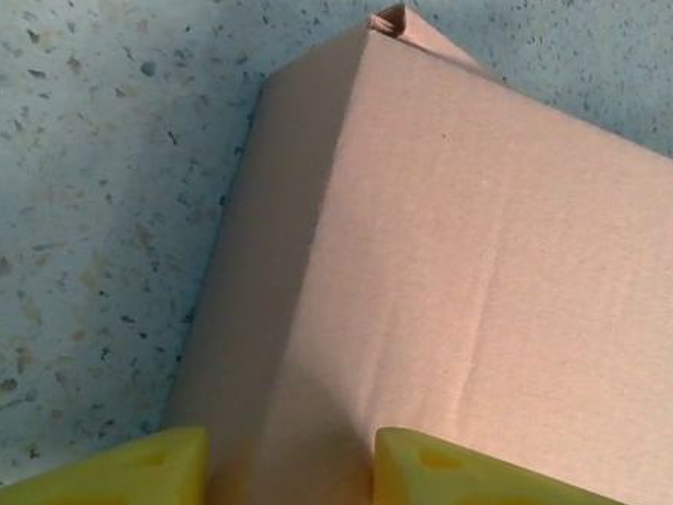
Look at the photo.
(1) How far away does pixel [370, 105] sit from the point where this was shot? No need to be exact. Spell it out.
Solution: one hundred one millimetres
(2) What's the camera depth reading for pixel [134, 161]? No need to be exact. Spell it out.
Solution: one hundred fifteen millimetres
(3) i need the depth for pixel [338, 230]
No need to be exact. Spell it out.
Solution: ninety-six millimetres
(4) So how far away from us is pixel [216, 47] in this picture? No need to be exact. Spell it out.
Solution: one hundred twenty-nine millimetres
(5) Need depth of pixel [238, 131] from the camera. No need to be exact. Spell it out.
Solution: one hundred thirty-three millimetres
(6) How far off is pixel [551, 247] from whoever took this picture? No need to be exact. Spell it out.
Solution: one hundred fifteen millimetres
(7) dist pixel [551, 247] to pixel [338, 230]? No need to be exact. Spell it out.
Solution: forty-four millimetres
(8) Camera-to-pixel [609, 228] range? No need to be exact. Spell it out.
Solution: one hundred twenty-two millimetres
